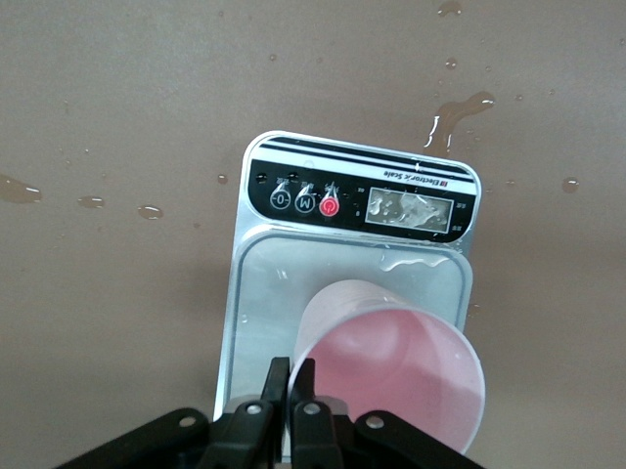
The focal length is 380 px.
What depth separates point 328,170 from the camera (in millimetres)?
217

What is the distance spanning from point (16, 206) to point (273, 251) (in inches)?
6.19

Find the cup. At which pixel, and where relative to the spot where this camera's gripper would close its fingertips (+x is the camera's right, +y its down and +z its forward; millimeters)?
[391, 361], offset (52, 5, 44)

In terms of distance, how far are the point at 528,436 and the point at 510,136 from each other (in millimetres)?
234

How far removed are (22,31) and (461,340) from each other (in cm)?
27.5

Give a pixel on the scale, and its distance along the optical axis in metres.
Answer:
(274, 293), 0.223 metres

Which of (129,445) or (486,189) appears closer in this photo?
(129,445)

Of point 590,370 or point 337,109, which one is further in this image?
point 590,370

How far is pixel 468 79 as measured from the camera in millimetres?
243

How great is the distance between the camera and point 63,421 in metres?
0.252

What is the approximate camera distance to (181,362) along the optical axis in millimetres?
255

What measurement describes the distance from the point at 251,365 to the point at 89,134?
169mm

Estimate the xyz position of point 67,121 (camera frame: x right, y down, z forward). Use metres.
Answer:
(-0.146, -0.069, 0.220)

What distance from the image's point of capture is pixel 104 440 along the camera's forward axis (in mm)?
258

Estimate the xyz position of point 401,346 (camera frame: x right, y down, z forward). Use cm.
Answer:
(4.7, 5.9, 20.8)

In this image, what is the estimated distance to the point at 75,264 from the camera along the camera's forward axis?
9.25 inches

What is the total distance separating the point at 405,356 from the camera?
0.203 metres

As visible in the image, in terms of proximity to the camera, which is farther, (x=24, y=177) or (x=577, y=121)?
(x=577, y=121)

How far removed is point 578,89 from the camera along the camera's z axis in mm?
253
